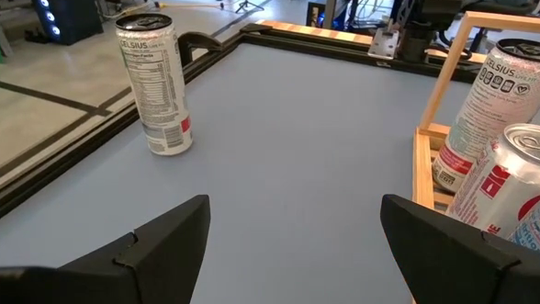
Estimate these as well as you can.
1. Between the spot at pixel column 359, row 223 and the spot at pixel column 196, row 60, what's the distance (millimetres)? Leave out the unit.
469
2. How far do you reckon the spot at pixel column 158, row 280 is from the spot at pixel column 57, row 107 (millimetres)? Leave out the unit.
2467
3. the depth at the spot at pixel column 121, row 92 (millimetres)? Leave out the unit.
2229
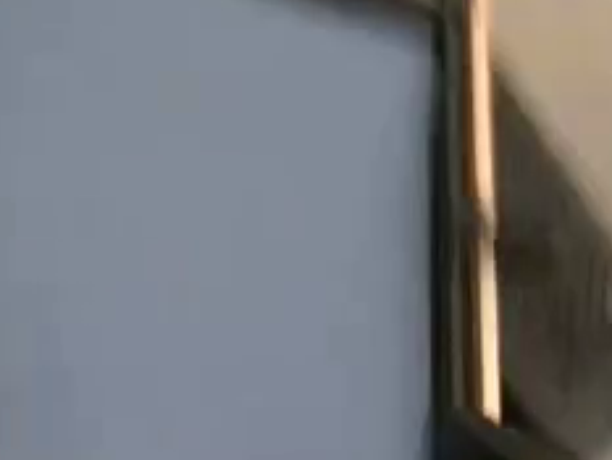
4. Between the spot at pixel column 24, row 219 and the spot at pixel column 426, row 59, what's the distance (millimetres)? Leave out the unit.
294
5. How far do you reckon the spot at pixel column 319, row 61 is from the spot at pixel column 466, row 322 (millimetres)? Leave out the unit.
180
6. the depth at the spot at pixel column 19, row 51 (millimetres)? Leave out the unit.
445
